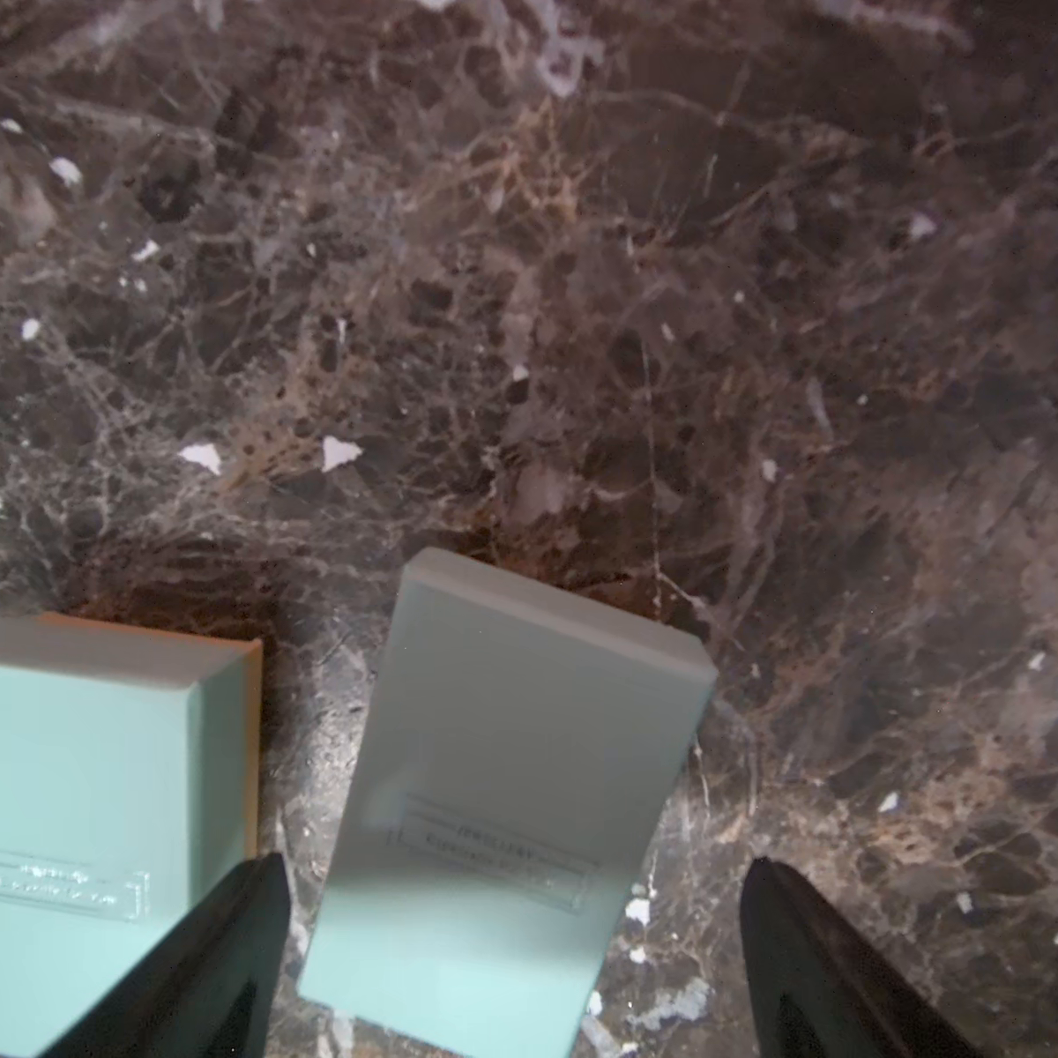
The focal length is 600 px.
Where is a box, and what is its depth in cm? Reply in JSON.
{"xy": [540, 699], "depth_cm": 9.4}
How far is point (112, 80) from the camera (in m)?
0.11
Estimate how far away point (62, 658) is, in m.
0.10
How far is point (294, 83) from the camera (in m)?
0.11
